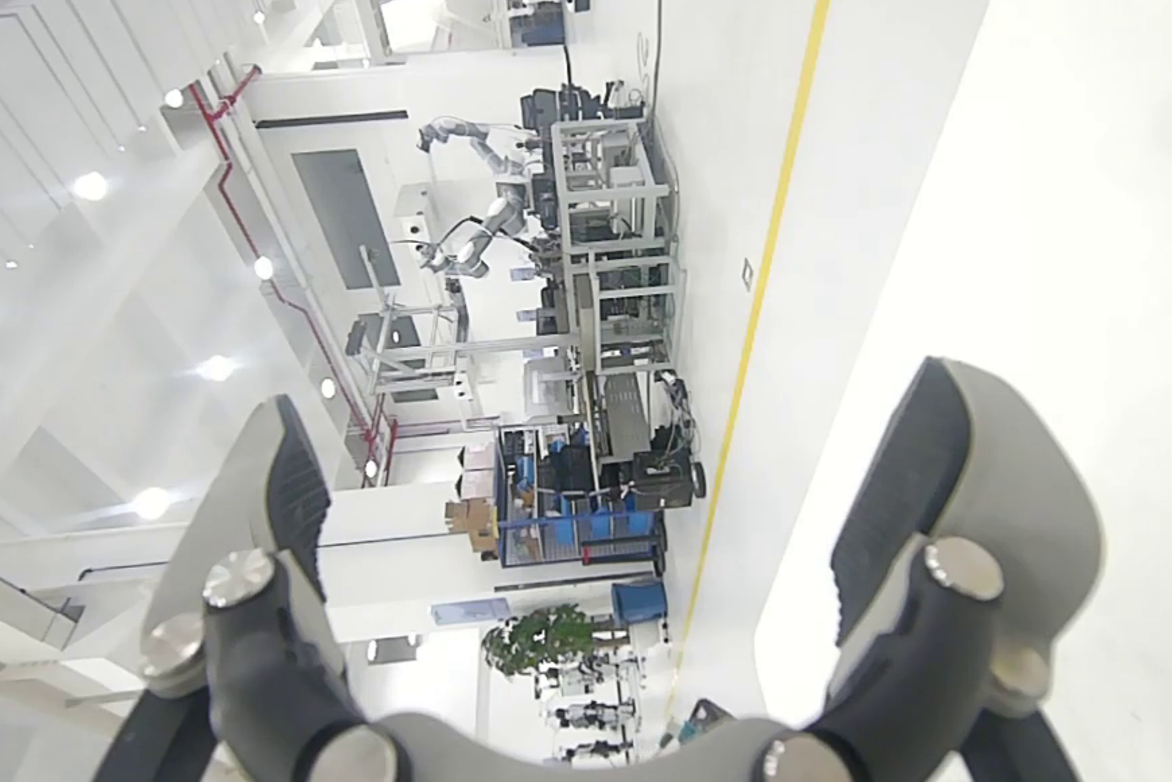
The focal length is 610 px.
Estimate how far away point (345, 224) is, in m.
6.968
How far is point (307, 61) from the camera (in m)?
6.481
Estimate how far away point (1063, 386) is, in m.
0.269
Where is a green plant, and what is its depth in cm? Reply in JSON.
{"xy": [555, 633], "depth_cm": 581.7}
